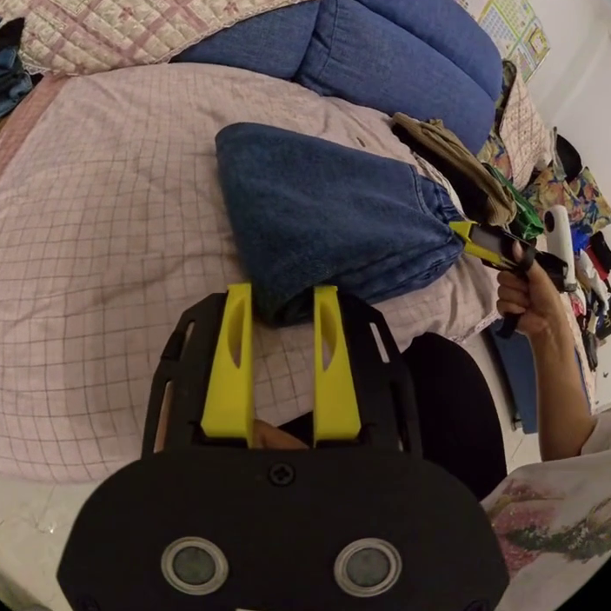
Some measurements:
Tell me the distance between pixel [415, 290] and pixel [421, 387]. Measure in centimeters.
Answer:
About 12.3 cm.
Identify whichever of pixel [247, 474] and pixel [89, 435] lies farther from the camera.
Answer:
Pixel [89, 435].
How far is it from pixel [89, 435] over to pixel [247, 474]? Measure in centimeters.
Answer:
About 18.4 cm.
